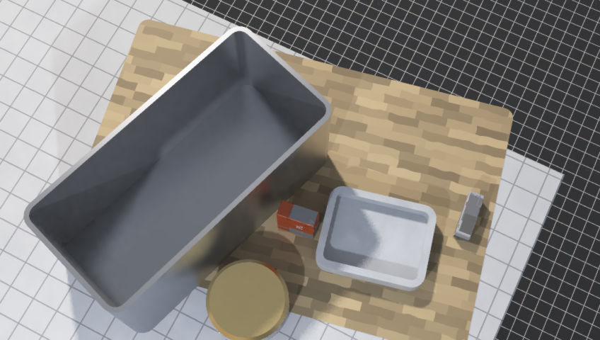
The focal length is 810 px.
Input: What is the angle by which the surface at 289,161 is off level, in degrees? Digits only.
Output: 89
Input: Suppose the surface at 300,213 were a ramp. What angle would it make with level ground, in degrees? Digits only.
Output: 0
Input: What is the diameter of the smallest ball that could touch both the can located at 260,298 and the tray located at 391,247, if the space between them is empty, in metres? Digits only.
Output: 0.04
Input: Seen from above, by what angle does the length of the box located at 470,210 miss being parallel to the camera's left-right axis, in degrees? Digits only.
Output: 68
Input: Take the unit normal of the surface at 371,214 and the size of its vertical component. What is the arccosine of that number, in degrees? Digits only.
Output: 0
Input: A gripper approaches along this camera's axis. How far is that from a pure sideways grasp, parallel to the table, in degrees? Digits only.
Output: 71
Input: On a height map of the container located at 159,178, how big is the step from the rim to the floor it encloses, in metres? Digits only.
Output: 0.13
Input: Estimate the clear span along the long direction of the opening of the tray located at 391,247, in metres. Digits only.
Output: 0.10
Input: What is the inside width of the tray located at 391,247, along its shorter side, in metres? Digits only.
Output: 0.08
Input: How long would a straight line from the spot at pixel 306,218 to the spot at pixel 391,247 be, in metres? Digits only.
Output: 0.10
